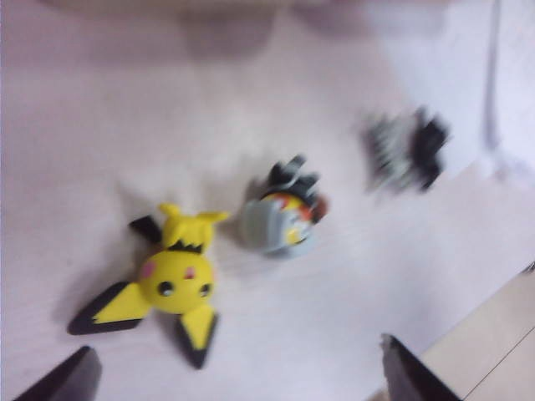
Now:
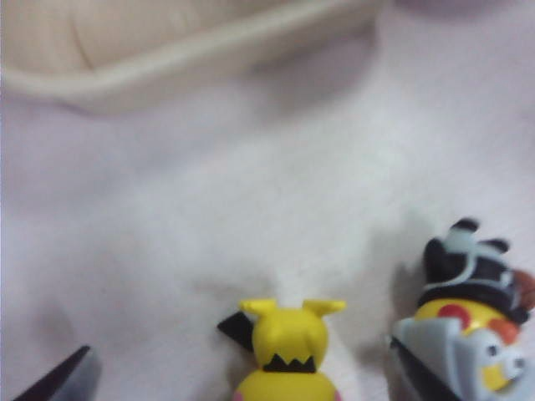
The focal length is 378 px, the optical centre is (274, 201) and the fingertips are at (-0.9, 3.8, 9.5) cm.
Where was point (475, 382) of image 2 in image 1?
[281, 235]
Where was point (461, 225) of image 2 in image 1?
[295, 161]
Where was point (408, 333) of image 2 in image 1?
[251, 209]
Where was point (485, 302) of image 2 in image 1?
[297, 197]
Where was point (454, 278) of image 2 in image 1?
[284, 184]
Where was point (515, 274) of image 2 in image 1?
[317, 194]
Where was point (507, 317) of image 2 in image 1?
[306, 211]
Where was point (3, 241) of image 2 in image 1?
out of view
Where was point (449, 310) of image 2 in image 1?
[277, 198]
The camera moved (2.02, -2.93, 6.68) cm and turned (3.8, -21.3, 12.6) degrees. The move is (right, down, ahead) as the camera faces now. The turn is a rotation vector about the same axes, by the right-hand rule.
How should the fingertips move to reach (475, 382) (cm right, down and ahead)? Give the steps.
Match in image 1: (281, 235)
Lens distortion: small
Without the rotation = (281, 235) rotated by (-3.8, 21.3, -12.6) degrees = (440, 245)
Disparity in y = 245 − 382 = -137 px
Pixels from centre = 245 − 201 = 44 px
Depth = (focal length × move down − pixels from centre × move ahead) / disparity = (378 × (-2.93) − 44 × 6.68) / (-137) = (-1107.54 − 293.92) / (-137) = -1401.46 / (-137) = 10.2 cm
Right of the camera = (x − centre x) × depth / focal length = (475 − 274) × 10.2 / 378 = 5.4 cm
Down from the camera = (y − centre y) × depth / focal length = (382 − 201) × 10.2 / 378 = 4.9 cm
Offset = (right, down, depth) − fingertips = (5.4, 4.9, 10.2) − (-0.9, 3.8, 9.5) = (6.3, 1.1, 0.7) cm
Would the fingertips close on that exact spot? no
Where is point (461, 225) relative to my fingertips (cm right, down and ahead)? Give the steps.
Match in image 1: (295, 161)
Lens distortion: small
Without the rotation = (295, 161) rotated by (-3.8, 21.3, -12.6) degrees = (437, 163)
Disparity in y = 163 − 225 = -62 px
Pixels from centre = 163 − 201 = -38 px
Depth = (focal length × move down − pixels from centre × move ahead) / disparity = (378 × (-2.93) − (-38) × 6.68) / (-62) = (-1107.54 − (-253.84)) / (-62) = -853.7 / (-62) = 13.8 cm
Right of the camera = (x − centre x) × depth / focal length = (461 − 274) × 13.8 / 378 = 6.8 cm
Down from the camera = (y − centre y) × depth / focal length = (225 − 201) × 13.8 / 378 = 0.9 cm
Offset = (right, down, depth) − fingertips = (6.8, 0.9, 13.8) − (-0.9, 3.8, 9.5) = (7.7, -2.9, 4.3) cm
Would the fingertips close on that exact spot? no
